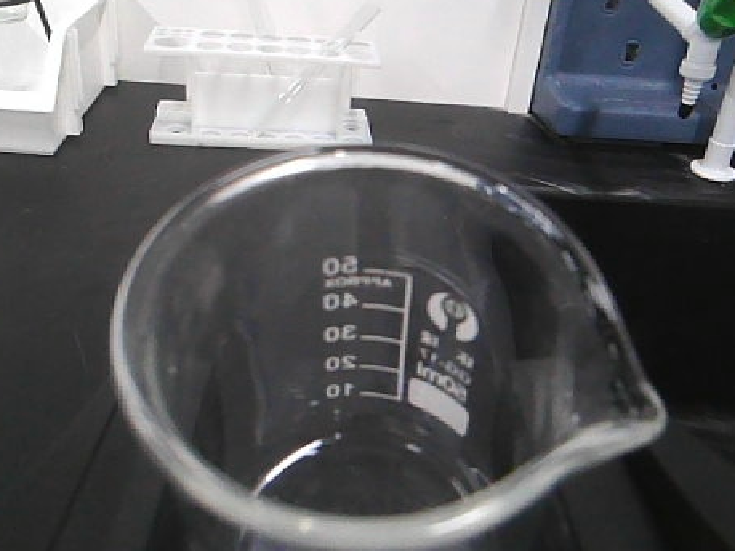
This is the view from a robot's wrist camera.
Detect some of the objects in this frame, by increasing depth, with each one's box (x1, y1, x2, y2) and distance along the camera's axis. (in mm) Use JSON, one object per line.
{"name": "white pipette", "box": [277, 3, 380, 104], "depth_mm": 758}
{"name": "white pipette rack", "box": [144, 27, 380, 149], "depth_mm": 775}

